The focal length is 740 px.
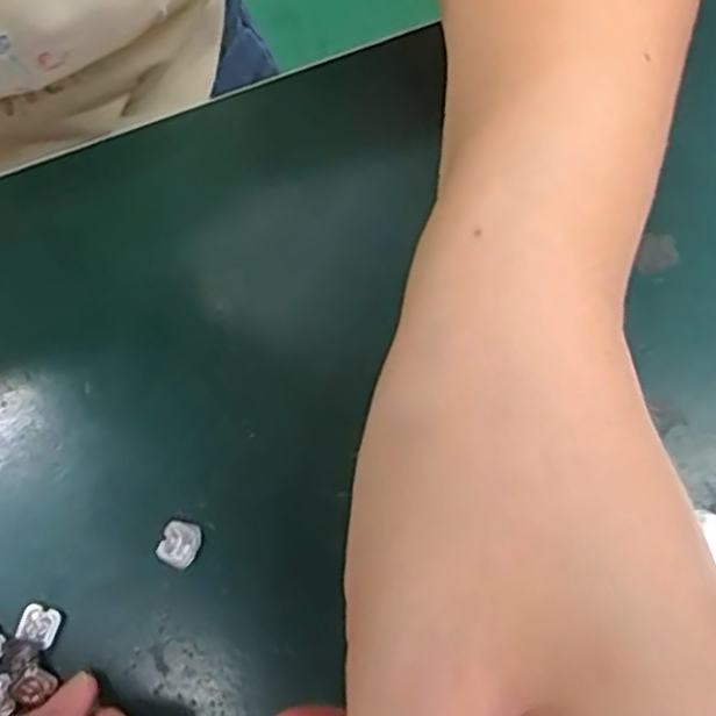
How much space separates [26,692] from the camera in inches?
7.51

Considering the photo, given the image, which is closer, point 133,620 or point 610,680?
point 610,680

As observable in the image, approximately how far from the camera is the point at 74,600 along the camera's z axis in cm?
20.2

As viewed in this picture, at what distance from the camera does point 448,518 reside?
0.102 metres

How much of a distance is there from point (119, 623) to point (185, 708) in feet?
0.094

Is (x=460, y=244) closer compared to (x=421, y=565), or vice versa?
(x=421, y=565)

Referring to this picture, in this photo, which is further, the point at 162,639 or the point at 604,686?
the point at 162,639

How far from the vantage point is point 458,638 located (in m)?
0.099

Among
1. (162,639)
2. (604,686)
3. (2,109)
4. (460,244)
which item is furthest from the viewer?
(2,109)

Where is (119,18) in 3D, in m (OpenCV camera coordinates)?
(-0.073, -0.103, 0.226)

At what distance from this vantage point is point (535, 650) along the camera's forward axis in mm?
98

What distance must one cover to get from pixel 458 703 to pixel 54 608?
140mm

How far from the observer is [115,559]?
20.8cm

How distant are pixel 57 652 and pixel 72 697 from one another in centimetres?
1.5

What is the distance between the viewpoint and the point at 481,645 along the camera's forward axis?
0.322ft

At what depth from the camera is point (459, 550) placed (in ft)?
0.330

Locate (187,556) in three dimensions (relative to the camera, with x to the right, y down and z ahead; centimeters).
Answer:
(-4.7, 5.4, 20.4)

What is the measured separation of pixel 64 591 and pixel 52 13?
0.159 m

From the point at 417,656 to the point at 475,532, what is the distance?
0.059ft

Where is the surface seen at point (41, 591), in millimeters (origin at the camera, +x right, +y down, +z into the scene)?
(-86, 63, 201)

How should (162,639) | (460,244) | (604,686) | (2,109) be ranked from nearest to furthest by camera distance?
(604,686)
(460,244)
(162,639)
(2,109)

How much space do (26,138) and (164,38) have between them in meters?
0.067

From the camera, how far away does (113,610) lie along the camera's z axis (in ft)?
0.664
